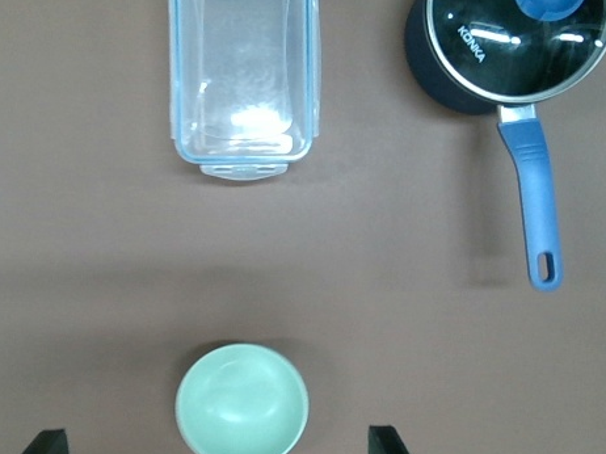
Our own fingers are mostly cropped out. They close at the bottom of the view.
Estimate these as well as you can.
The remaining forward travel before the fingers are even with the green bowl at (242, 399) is 0.388 m.
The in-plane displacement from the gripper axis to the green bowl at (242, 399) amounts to 0.003 m to the right and 0.151 m down.
